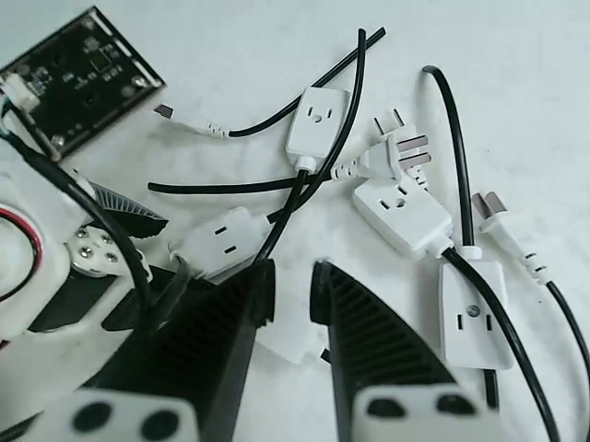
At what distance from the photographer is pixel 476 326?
189 mm

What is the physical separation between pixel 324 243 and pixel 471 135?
105 millimetres

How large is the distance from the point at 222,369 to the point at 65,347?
211mm

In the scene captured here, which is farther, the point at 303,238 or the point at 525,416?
the point at 303,238

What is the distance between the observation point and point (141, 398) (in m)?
0.076

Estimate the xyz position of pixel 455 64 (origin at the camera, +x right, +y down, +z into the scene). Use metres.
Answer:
(0.103, -0.094, 0.263)

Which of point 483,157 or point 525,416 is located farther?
point 483,157

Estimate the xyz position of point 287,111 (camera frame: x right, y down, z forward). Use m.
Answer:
(-0.002, -0.068, 0.276)

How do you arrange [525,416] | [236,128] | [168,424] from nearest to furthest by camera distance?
[168,424] < [525,416] < [236,128]

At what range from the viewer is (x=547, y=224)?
8.52 inches

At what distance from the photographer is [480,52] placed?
0.262 metres

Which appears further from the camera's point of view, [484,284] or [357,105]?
[357,105]

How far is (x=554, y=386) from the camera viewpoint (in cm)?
19.0

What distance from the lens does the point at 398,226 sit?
8.26 inches

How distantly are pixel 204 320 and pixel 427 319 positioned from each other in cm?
14.4

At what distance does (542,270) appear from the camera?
197 mm

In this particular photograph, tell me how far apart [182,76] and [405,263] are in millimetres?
215

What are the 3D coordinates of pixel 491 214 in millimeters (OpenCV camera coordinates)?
(103, -1, 215)

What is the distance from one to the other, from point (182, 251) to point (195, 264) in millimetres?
12

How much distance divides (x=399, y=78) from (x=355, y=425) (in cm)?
24.0

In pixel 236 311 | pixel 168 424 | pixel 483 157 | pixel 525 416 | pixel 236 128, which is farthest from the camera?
pixel 236 128

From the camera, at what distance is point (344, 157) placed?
0.259 meters

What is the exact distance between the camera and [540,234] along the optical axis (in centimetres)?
21.6
